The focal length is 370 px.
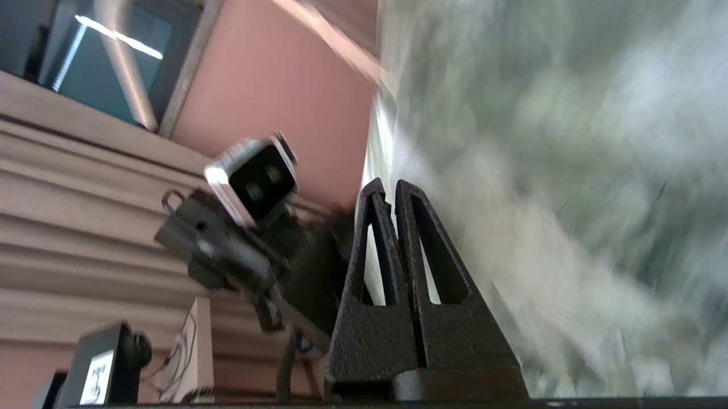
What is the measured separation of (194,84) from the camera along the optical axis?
1.313 metres

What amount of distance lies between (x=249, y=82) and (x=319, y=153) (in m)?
0.386

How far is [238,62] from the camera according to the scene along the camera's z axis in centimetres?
132.1

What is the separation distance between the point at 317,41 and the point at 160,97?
60.9cm

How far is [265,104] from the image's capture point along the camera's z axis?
140.2 cm

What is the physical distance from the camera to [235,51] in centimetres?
130.6

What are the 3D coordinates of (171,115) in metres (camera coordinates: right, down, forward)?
(-0.714, -0.332, 1.334)

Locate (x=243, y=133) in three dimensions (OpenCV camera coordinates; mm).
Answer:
(-475, -280, 1418)

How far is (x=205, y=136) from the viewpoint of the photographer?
4.533 ft

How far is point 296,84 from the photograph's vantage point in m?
1.405

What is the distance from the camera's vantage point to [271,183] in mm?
229

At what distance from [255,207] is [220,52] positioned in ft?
4.215

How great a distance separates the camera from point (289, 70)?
137.7cm

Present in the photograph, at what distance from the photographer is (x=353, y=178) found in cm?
164.1

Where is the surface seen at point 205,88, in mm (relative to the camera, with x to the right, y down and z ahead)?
(-586, -426, 1326)

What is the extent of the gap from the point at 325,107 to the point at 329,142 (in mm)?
147
